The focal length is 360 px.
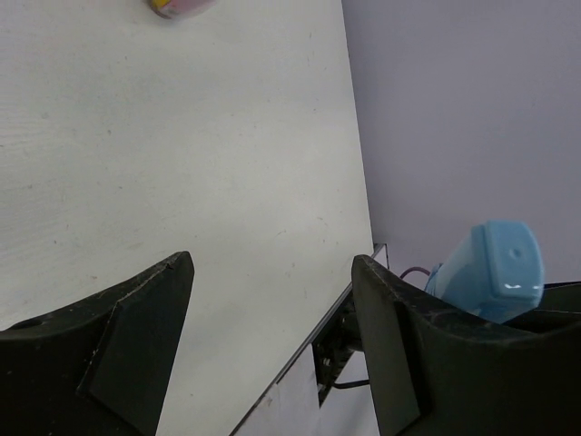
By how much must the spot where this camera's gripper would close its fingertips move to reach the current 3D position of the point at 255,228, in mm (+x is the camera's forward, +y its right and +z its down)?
(241, -25, -9)

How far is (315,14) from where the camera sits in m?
0.540

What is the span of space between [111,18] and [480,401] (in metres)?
0.298

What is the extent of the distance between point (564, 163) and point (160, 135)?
2.193 feet

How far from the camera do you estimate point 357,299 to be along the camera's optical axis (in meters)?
0.139

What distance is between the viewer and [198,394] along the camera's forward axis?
1.012 ft

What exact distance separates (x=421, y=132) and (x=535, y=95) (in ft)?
0.620

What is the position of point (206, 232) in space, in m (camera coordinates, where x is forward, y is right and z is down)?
(0.325, -0.070, 0.011)

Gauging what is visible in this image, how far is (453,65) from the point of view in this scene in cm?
64.1

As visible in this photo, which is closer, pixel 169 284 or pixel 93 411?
pixel 93 411

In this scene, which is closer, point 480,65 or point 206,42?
point 206,42

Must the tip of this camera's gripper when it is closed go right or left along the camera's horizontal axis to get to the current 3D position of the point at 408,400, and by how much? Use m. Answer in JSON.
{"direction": "right", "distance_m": 0.034}

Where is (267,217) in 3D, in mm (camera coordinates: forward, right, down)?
(411, -19, -4)

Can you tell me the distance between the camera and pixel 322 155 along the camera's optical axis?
1.802 ft

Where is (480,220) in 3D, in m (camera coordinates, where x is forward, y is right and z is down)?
(0.699, 0.389, -0.002)

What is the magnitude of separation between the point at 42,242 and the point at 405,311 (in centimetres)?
20.8

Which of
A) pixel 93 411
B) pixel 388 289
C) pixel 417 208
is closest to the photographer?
pixel 93 411

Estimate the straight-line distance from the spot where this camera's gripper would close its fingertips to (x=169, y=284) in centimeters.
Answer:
4.4

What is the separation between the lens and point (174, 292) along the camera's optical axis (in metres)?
0.129

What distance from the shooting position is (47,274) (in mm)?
208

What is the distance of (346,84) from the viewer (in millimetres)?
646

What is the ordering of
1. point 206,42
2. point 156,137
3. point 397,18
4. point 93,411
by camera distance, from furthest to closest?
point 397,18 → point 206,42 → point 156,137 → point 93,411

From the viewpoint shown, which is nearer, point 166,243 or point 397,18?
point 166,243

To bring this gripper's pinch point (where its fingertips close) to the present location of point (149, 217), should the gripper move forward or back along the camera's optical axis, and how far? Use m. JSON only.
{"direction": "forward", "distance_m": 0.122}

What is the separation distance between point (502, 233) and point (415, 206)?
683 mm

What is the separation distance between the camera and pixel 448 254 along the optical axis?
75.2 centimetres

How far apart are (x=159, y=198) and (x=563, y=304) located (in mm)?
258
